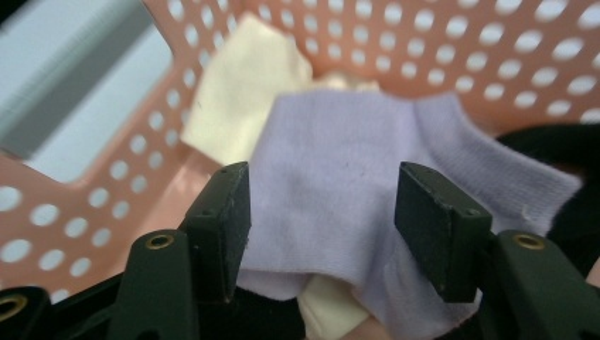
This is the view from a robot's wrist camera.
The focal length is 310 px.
So how far away from us is the surface at 74,224 in this picture? Roughly is fine. Tell me briefly. Answer: The surface at 74,224 sits 130 millimetres from the camera.
Estimate how far from the lens the cream cloth at 244,99 is. Roughly is fine. Use a full sentence. Answer: As far as I can tell, the cream cloth at 244,99 is 164 millimetres from the camera.
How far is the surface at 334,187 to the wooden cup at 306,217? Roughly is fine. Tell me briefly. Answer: I don't see any wooden cup in this image.
